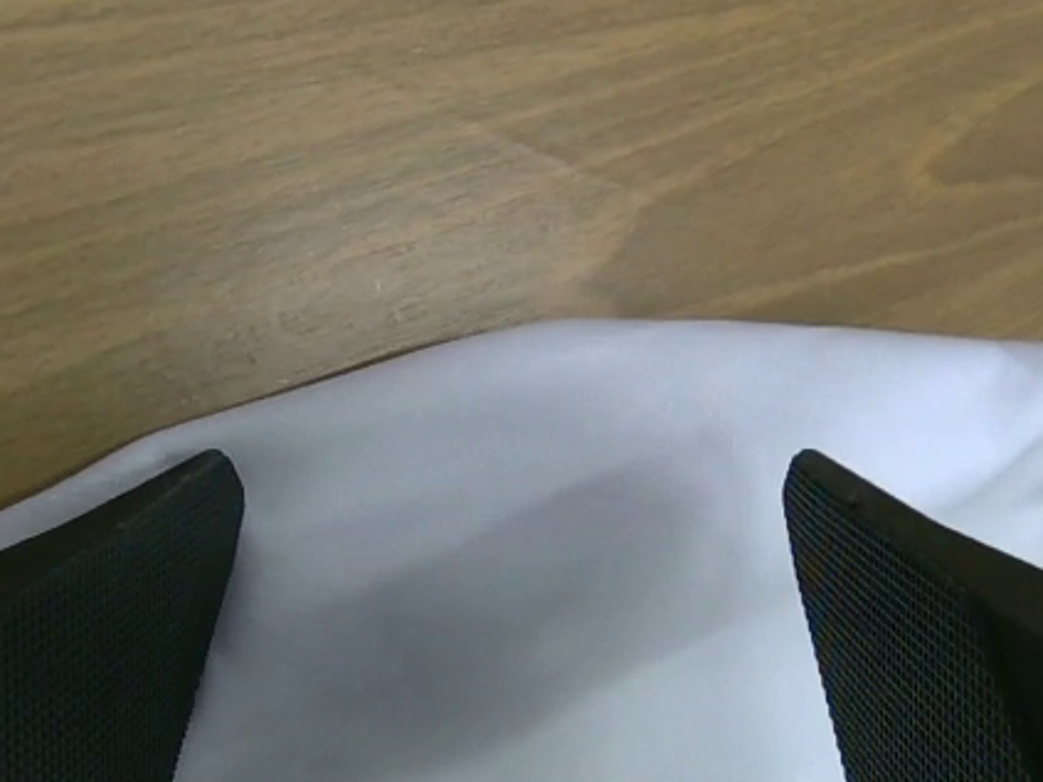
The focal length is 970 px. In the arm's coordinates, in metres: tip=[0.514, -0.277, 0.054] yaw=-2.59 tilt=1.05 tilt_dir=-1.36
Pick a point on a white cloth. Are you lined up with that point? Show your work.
White cloth: at (509, 691)
Going straight down, the gripper lands at: (470, 471)
Error right in the picture ≈ 0.007 m
Error up in the picture ≈ -0.037 m
Picture right, in the arm's axes = (cos(yaw), sin(yaw)) = (cos(-2.59), sin(-2.59)) = (-0.852, -0.524)
Picture up, in the arm's axes = (-sin(yaw), cos(yaw)) = (0.524, -0.852)
Move = error right × picture right + error up × picture up = 0.007 × (-0.852, -0.524) + (-0.037) × (0.524, -0.852) = (-0.025, 0.028) m
Target = tip + move = (0.514, -0.277) + (-0.025, 0.028) = (0.489, -0.249) m
Length of the move = √((-0.025)² + 0.028²) = 0.038 m
Lined up (within 0.02 m)? 0.038 ≥ 0.02, so no
